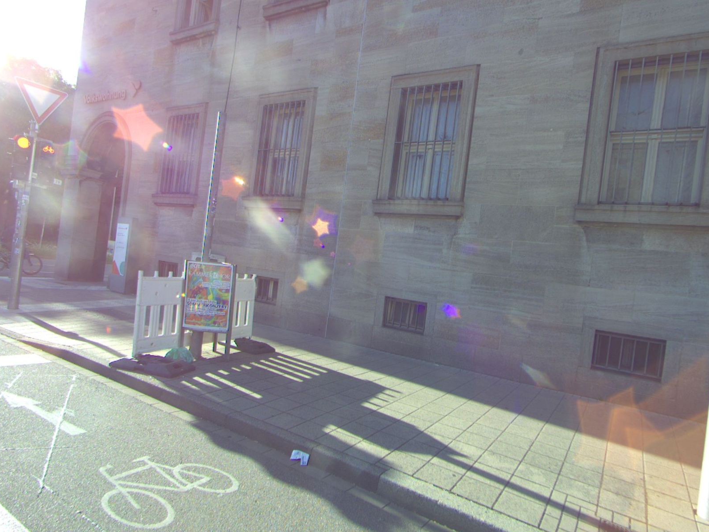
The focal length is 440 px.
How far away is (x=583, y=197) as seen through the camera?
6.17 m

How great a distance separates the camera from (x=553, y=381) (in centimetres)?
615

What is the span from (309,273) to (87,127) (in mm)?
9866

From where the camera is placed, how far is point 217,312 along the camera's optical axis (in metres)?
5.84

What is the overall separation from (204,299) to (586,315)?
5.23 m

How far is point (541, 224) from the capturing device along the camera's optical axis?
645cm

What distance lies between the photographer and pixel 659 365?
561 cm

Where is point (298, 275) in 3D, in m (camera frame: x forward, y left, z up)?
(8.87, 1.14, -0.18)

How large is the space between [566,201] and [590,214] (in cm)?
41

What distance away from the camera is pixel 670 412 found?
212 inches

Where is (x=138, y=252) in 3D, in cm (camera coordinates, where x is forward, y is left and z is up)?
(1191, 578, 34)

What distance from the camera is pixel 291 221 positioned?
9050mm

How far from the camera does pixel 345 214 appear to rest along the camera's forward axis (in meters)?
8.34

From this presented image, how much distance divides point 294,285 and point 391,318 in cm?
219

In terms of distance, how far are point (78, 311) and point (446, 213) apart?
7482 mm

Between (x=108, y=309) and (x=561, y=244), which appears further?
(x=108, y=309)

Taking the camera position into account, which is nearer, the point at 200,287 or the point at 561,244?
the point at 200,287

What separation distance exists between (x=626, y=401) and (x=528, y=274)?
2.05m

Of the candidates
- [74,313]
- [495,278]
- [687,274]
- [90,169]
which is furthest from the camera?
[90,169]

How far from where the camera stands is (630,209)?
574cm

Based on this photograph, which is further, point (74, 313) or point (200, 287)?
point (74, 313)

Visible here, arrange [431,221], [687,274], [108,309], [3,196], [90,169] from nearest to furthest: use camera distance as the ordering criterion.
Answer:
1. [687,274]
2. [431,221]
3. [108,309]
4. [90,169]
5. [3,196]

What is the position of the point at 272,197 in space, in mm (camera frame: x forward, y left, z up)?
(9226, 1716, 1361)
